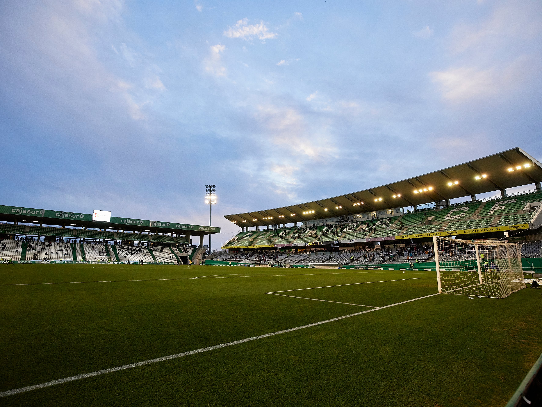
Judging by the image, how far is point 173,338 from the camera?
425 cm

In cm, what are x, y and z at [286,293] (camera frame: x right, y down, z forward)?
(60, 347, 982)

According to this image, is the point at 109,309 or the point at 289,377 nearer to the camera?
the point at 289,377

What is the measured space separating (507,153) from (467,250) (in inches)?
475

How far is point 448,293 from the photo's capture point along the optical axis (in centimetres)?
982

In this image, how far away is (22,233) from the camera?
46606mm

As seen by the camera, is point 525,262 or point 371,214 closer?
point 525,262

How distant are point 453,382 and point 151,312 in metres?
6.06

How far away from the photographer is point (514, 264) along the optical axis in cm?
1314

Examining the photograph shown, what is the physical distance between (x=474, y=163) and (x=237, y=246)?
153 feet

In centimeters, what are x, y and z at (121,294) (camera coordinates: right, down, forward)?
(-537, 329, 922)

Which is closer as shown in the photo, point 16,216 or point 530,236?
point 530,236

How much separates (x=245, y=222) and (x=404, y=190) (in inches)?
1492

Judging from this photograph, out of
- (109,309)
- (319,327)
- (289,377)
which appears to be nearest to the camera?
(289,377)

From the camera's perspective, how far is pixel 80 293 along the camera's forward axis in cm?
910

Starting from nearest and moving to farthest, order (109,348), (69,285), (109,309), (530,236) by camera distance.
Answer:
(109,348) → (109,309) → (69,285) → (530,236)

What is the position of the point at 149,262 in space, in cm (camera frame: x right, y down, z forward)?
(-2464, 1203, 5215)

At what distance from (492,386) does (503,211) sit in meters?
36.0

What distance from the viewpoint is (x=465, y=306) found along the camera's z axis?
7215mm

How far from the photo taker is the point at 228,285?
1285 centimetres

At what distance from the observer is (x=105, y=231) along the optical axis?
55.9 m

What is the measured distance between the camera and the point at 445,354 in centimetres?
370

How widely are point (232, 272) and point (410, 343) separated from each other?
22.4 m
